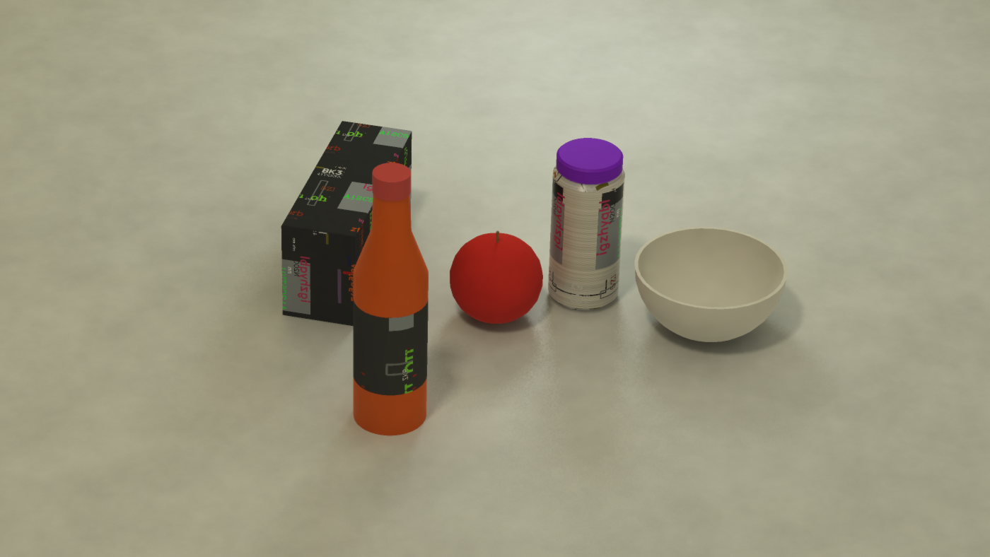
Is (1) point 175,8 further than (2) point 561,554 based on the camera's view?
Yes

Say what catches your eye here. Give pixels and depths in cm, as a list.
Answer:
- jar (586, 224): 249.6 cm
- box (335, 221): 248.9 cm

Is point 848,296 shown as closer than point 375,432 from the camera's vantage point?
No

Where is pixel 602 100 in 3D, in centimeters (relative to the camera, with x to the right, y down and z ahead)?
(10.5, -17.4, 286.4)

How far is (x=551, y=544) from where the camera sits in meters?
2.273

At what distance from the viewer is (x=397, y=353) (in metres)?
2.345

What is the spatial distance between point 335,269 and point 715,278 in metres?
0.336

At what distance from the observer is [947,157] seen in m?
2.787

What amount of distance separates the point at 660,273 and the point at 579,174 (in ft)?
0.447

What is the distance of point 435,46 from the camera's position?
2947mm

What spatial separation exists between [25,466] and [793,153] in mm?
839

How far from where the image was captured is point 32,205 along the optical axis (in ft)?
8.769

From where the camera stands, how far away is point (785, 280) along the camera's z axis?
249.5 cm

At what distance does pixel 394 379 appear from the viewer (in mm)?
2358

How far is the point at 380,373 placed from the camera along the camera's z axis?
7.728ft

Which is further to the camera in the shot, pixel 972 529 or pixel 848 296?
pixel 848 296

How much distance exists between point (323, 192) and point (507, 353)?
8.36 inches

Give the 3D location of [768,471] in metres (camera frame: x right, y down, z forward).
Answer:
(0.219, 0.155, 2.361)
